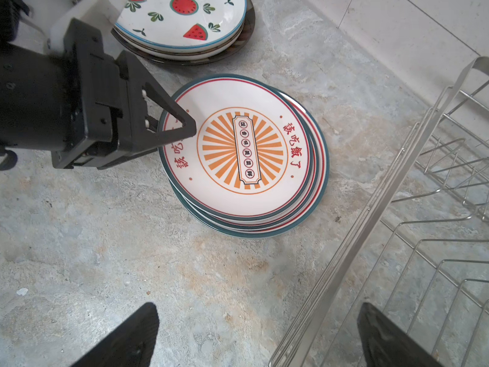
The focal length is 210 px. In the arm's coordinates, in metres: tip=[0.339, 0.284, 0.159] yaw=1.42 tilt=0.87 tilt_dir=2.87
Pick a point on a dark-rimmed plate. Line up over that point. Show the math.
Dark-rimmed plate: pixel (236, 49)
Spot straight below the gripper: (231, 301)
Error right in the picture ≈ -0.007 m (measured in the arm's xy plane; from this camera angle, the point appears right of the landing spot)
Error up in the picture ≈ 0.317 m
Picture right, in the arm's axes = (cos(yaw), sin(yaw)) = (cos(1.42), sin(1.42)) = (0.150, 0.989)
Picture up, in the arm's axes = (-sin(yaw), cos(yaw)) = (-0.989, 0.150)
Move = error right × picture right + error up × picture up = -0.007 × (0.150, 0.989) + 0.317 × (-0.989, 0.150) = (-0.315, 0.041) m
New position = tip + move = (0.339, 0.284) + (-0.315, 0.041) = (0.024, 0.325) m
Length of the move = √((-0.315)² + 0.041²) = 0.318 m
Already lined up (within 0.02 m)? 0.318 ≥ 0.02, so no
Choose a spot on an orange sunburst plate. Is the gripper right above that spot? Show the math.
Orange sunburst plate: pixel (245, 149)
Spot straight below the gripper: (231, 301)
Error right in the picture ≈ 0.010 m
Error up in the picture ≈ 0.160 m
Picture right, in the arm's axes = (cos(yaw), sin(yaw)) = (cos(1.42), sin(1.42)) = (0.150, 0.989)
Picture up, in the arm's axes = (-sin(yaw), cos(yaw)) = (-0.989, 0.150)
Move = error right × picture right + error up × picture up = 0.010 × (0.150, 0.989) + 0.160 × (-0.989, 0.150) = (-0.157, 0.034) m
New position = tip + move = (0.339, 0.284) + (-0.157, 0.034) = (0.182, 0.318) m
Length of the move = √((-0.157)² + 0.034²) = 0.161 m
Lined up (within 0.02 m)? 0.161 ≥ 0.02, so no
